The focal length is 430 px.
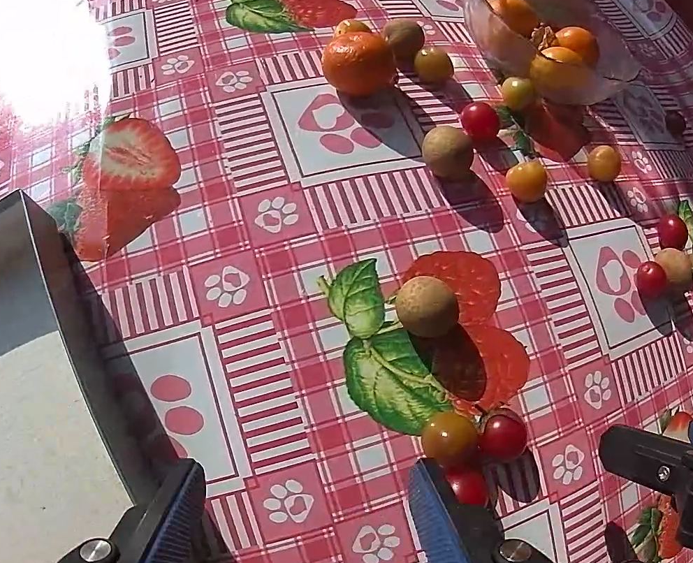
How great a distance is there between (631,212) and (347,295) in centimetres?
19.2

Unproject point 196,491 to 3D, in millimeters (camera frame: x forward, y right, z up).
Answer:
(97, -39, -54)

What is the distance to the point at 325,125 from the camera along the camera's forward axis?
216 millimetres

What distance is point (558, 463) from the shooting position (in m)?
0.171

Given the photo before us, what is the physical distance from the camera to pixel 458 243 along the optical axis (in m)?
0.202

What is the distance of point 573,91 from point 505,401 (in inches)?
7.48

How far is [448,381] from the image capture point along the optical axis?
0.179m

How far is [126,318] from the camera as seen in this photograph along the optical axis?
17.0 cm

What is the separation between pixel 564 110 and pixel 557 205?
86 mm

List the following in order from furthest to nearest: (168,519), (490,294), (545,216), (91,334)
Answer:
(545,216), (490,294), (91,334), (168,519)

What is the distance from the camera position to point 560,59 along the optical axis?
220mm

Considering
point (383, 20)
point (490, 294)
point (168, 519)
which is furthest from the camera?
point (383, 20)

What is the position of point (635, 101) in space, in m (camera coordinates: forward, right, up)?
(0.274, 0.236, 0.158)

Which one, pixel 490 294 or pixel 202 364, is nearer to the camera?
pixel 202 364

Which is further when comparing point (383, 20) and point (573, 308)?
point (383, 20)

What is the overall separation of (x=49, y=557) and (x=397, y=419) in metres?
0.168

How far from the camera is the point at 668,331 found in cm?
20.5

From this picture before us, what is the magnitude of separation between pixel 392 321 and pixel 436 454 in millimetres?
59

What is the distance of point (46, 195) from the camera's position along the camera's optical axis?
188 mm

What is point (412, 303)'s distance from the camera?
6.50 inches

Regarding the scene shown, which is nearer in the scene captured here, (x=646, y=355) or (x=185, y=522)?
(x=185, y=522)

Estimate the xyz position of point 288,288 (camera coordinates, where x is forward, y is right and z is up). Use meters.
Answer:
(0.183, -0.024, -0.003)

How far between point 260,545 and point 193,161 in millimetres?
181
